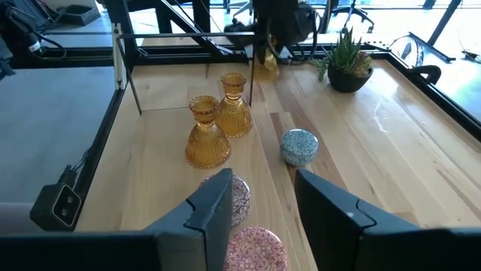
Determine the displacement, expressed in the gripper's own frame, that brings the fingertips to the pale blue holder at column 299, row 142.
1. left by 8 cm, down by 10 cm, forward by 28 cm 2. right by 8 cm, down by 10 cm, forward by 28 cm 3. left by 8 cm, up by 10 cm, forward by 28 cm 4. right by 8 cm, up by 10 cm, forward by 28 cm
2. right by 8 cm, down by 10 cm, forward by 28 cm
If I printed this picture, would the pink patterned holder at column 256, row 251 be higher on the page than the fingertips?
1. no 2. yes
1. no
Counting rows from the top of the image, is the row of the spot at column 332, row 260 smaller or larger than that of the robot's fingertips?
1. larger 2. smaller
1. larger
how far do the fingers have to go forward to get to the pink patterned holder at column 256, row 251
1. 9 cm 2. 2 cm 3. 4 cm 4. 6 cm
1. 9 cm
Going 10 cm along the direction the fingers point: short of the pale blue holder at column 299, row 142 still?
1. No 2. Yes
2. Yes
